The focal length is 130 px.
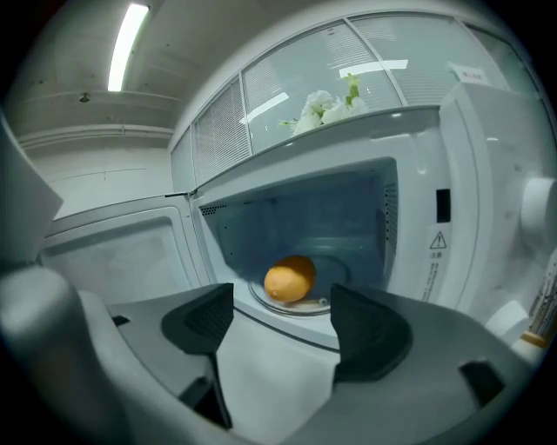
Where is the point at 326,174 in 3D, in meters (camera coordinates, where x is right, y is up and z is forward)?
(0.039, 0.038, 0.099)

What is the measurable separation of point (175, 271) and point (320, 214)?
0.378m

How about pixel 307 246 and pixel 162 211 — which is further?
pixel 307 246

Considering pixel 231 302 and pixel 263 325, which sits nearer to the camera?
pixel 231 302

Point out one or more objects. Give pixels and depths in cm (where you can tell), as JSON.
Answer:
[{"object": "glass plate", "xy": [324, 300]}, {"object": "orange", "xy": [289, 279], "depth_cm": 16.5}]

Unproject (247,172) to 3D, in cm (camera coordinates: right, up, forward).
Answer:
(-3.4, 5.3, 13.7)

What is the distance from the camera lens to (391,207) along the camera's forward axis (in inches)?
3.90

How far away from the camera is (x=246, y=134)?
0.967m

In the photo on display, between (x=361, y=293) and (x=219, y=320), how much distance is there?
0.084 m

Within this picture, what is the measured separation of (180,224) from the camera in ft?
0.660

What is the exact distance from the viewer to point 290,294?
0.532 feet

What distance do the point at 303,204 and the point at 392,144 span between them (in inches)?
13.00

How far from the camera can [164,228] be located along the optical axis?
0.617 feet

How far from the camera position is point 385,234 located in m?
0.134

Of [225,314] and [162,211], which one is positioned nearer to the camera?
[225,314]

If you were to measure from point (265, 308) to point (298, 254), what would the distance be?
21.0cm

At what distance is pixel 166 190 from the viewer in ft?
6.765

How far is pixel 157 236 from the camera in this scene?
0.588ft
